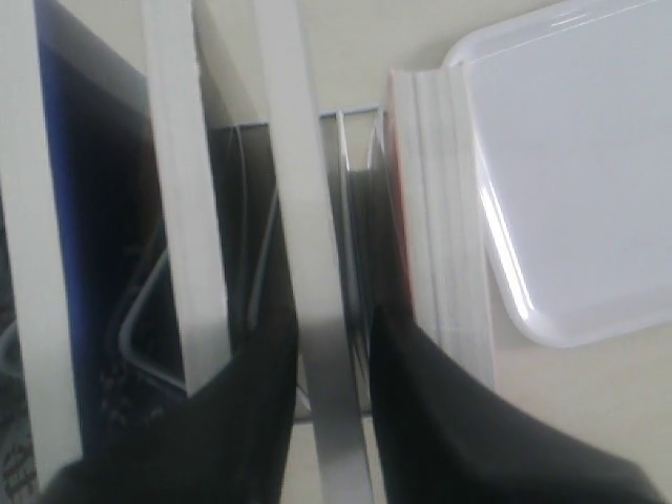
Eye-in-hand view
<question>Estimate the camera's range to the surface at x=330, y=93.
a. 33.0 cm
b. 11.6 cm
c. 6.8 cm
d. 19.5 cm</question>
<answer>a. 33.0 cm</answer>
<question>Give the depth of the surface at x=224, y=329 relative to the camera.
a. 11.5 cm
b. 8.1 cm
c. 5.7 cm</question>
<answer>a. 11.5 cm</answer>
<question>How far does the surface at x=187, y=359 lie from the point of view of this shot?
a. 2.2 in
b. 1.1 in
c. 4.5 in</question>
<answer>c. 4.5 in</answer>
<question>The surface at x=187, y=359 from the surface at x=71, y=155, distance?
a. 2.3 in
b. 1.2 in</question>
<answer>a. 2.3 in</answer>
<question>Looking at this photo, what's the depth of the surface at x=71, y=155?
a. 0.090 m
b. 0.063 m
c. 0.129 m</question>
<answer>c. 0.129 m</answer>
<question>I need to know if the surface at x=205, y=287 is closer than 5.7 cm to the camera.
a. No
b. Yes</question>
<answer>a. No</answer>
